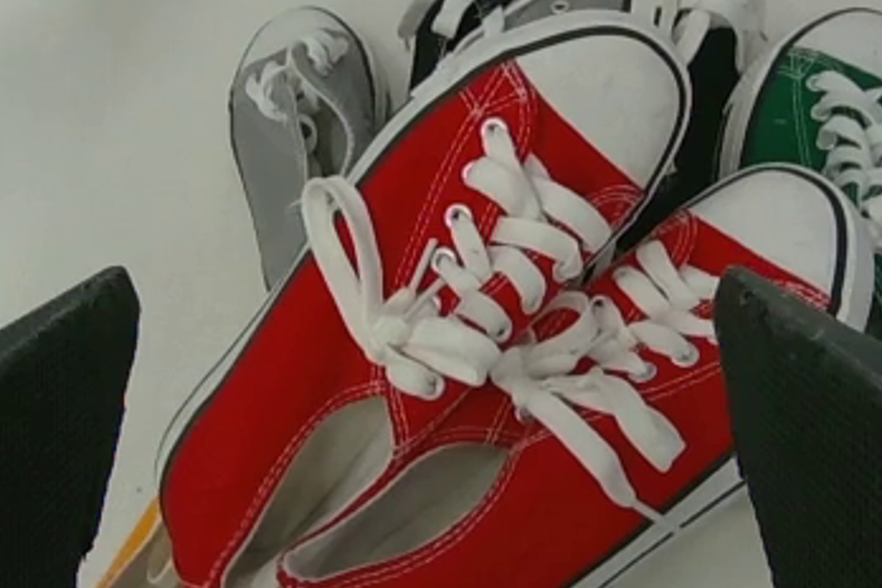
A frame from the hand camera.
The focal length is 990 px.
If I drag the red shoe located at (528, 148) straight toward the grey shoe located at (310, 102), which way does it move in the image, left or right?
A. left
B. right
=> A
Nudge the grey shoe located at (310, 102) a little leftward in the picture: are the red shoe located at (528, 148) and the grey shoe located at (310, 102) then further apart or closer together?
A. further apart
B. closer together
=> A
